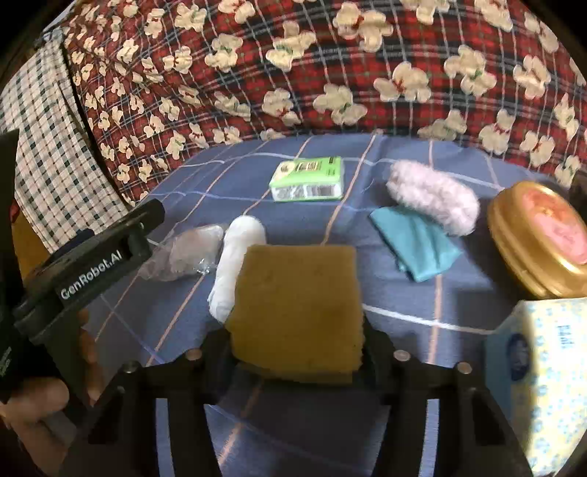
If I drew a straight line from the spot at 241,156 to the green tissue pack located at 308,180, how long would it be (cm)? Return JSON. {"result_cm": 18.3}
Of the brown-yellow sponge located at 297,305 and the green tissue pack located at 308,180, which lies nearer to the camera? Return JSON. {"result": "brown-yellow sponge"}
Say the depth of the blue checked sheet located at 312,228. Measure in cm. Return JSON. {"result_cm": 18.7}
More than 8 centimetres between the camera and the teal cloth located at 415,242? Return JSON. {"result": true}
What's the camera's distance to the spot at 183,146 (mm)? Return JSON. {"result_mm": 477}
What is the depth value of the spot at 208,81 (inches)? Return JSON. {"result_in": 11.2}
